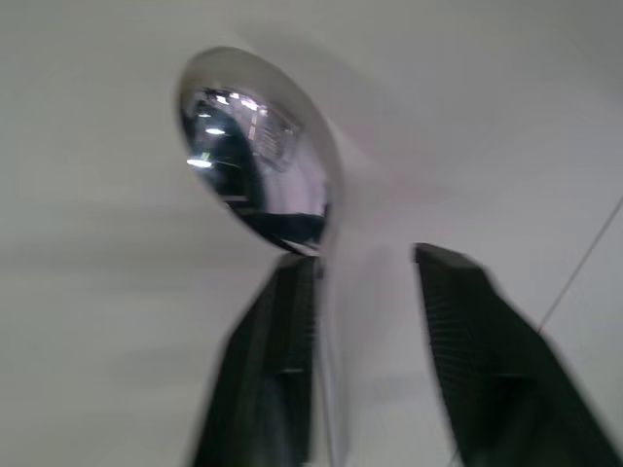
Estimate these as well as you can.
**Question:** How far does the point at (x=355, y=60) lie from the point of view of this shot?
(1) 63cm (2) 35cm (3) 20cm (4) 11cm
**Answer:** 4

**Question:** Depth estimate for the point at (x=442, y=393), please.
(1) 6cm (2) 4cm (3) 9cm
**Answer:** 3

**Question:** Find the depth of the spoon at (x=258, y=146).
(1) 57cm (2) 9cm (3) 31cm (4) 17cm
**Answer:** 2

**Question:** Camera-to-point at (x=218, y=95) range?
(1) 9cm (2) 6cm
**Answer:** 1

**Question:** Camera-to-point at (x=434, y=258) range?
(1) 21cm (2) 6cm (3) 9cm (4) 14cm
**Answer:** 3

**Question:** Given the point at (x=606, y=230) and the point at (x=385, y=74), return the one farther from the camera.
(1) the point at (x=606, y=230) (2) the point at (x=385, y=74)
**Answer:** 1

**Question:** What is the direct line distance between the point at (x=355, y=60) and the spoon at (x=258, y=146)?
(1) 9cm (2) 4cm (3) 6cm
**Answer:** 2

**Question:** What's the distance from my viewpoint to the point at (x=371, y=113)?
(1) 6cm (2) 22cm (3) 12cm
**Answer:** 3

